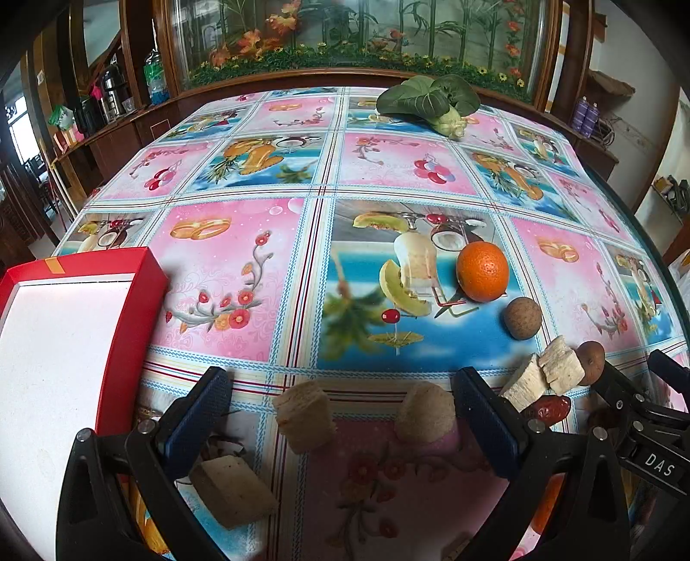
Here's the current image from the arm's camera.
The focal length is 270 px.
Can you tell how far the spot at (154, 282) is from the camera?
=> It's about 124 mm away.
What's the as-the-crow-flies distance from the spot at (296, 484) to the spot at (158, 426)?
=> About 58 mm.
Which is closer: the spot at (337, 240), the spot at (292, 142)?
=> The spot at (337, 240).
